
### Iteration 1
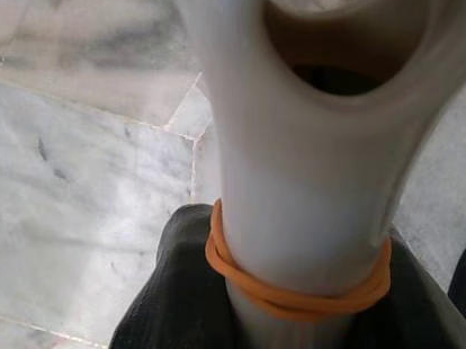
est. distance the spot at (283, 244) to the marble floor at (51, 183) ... 66.3 centimetres

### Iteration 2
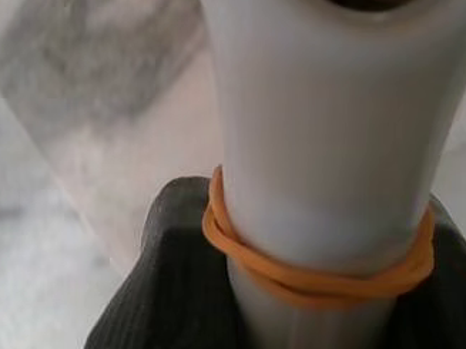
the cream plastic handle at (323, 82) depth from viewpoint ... 5.5 centimetres
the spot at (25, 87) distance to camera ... 67.4 centimetres
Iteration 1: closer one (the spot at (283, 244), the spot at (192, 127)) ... the spot at (283, 244)
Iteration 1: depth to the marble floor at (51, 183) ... 66.4 centimetres
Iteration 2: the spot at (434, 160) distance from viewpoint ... 6.1 centimetres
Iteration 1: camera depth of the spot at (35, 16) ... 66.5 centimetres
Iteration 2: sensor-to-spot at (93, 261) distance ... 65.9 centimetres
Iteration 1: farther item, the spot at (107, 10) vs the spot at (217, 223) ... the spot at (107, 10)
